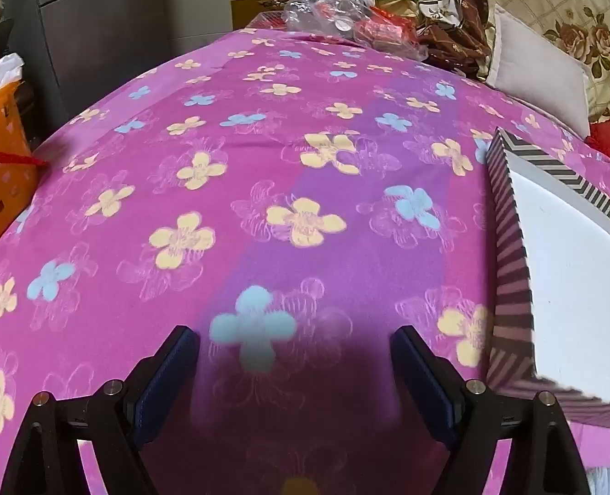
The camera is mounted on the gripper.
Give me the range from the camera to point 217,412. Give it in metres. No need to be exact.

That's 0.10 m.

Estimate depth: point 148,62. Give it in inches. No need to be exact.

That's 33 in.

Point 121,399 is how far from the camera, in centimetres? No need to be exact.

Close to 6 cm.

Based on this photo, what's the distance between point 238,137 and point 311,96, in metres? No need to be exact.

They're about 0.12 m apart.

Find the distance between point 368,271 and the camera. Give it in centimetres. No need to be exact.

Approximately 14 cm.

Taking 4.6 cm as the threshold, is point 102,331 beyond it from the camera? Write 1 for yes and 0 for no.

1

